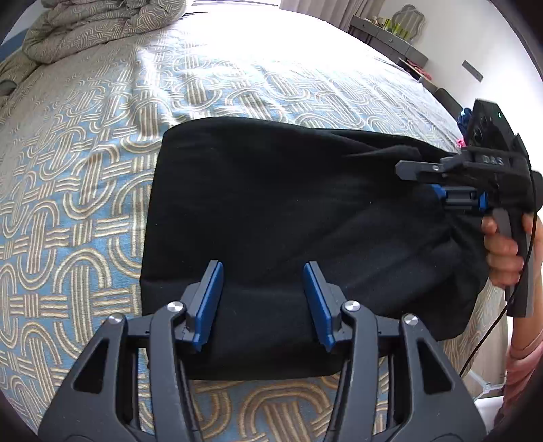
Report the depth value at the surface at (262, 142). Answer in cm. 15.7 centimeters
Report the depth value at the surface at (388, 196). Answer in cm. 17.0 centimeters
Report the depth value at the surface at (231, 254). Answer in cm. 13.3 centimeters
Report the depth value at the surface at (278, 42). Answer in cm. 39.9 centimeters
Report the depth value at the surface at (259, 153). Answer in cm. 15.5 centimeters
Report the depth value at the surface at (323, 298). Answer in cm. 8.3 centimeters
